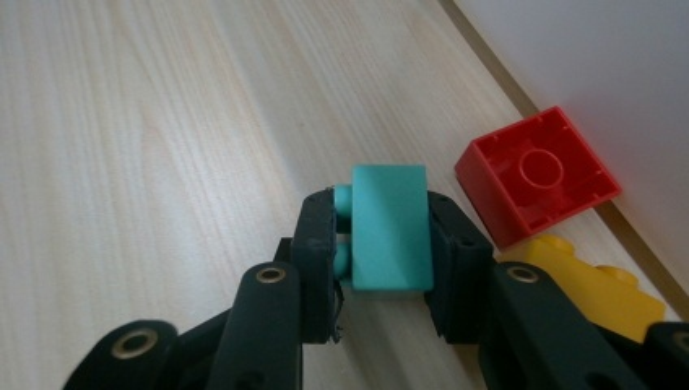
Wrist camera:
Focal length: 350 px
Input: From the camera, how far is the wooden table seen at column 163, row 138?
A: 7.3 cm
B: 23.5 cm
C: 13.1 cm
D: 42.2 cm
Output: C
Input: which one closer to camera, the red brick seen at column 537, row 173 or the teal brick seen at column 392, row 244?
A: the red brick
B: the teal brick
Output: B
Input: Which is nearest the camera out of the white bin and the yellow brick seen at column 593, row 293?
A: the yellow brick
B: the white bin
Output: A
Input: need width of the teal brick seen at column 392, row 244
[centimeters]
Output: 1.9 cm
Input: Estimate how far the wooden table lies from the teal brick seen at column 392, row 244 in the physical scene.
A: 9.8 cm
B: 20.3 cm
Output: A
